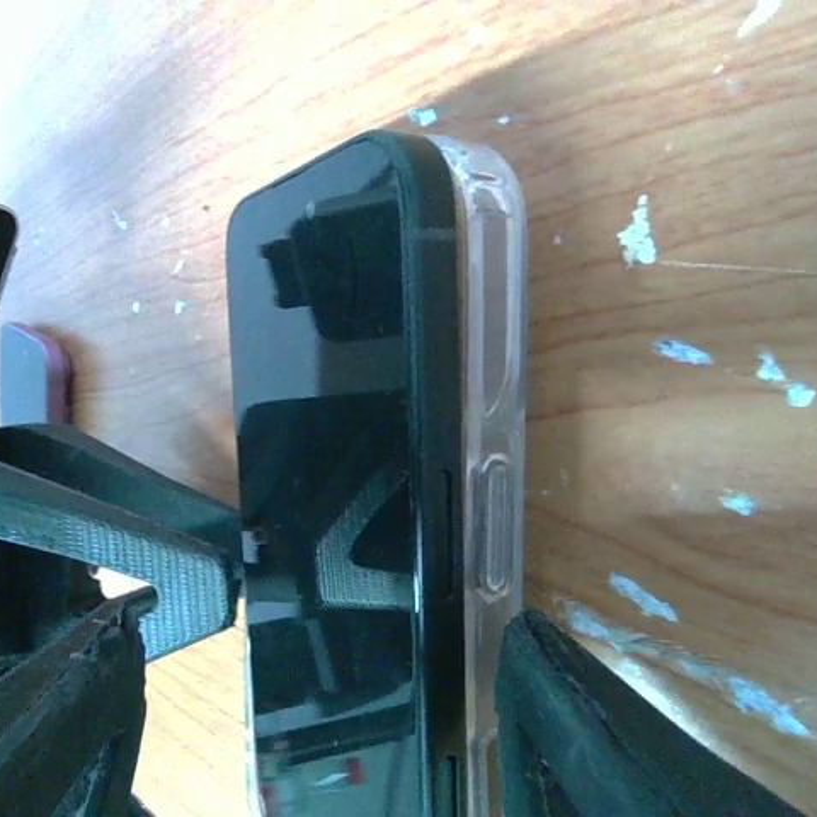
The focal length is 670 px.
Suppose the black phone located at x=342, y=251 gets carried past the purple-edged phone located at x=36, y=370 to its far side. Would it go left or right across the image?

Left

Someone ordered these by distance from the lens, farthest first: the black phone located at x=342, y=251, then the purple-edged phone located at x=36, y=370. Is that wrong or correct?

Wrong

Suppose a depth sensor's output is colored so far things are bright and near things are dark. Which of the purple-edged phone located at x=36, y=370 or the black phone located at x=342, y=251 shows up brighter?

The purple-edged phone

